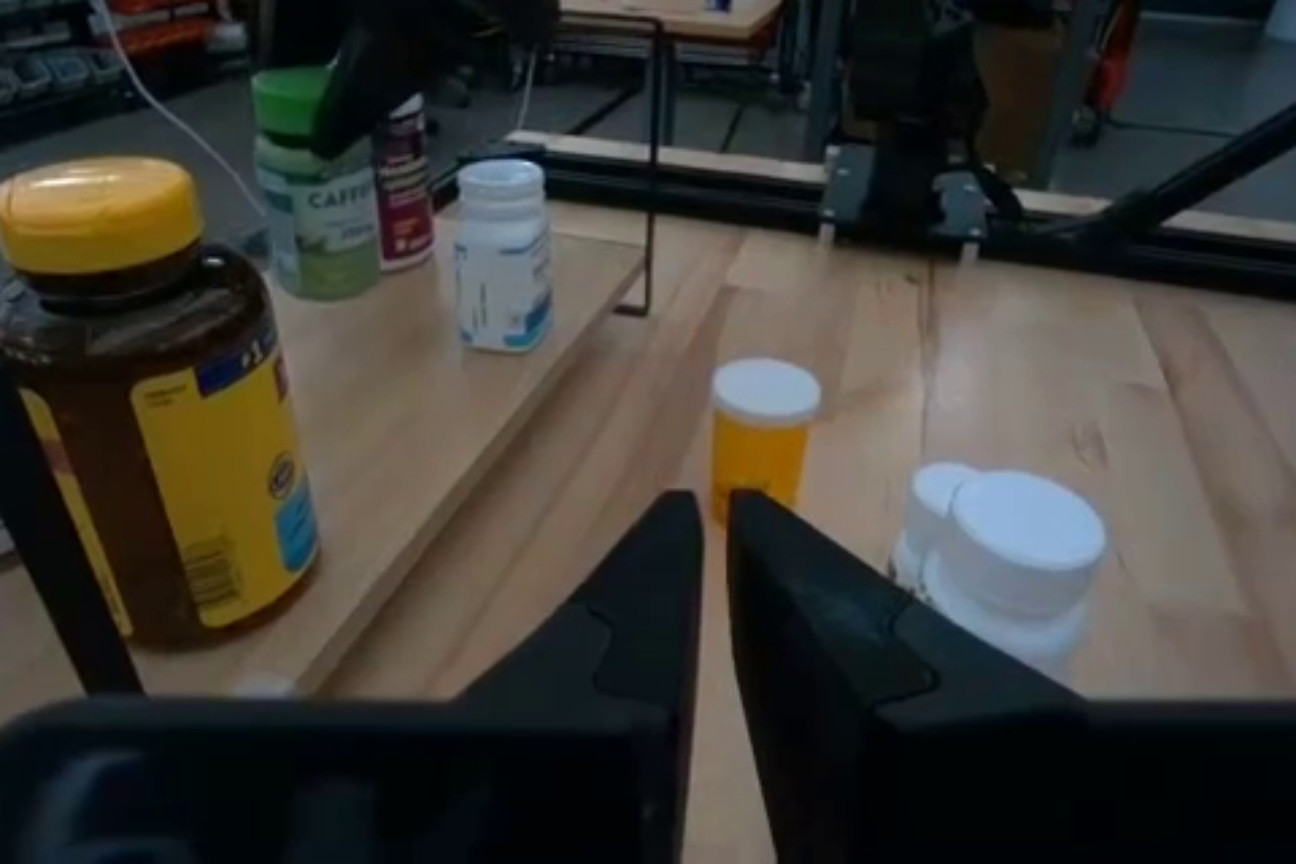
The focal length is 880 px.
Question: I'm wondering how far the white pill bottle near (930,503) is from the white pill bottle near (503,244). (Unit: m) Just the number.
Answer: 0.217

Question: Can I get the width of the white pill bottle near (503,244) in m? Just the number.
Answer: 0.044

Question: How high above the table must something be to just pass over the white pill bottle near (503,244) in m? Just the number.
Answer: 0.129

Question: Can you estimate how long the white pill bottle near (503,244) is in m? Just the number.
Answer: 0.089

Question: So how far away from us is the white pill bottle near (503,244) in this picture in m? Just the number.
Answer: 0.399

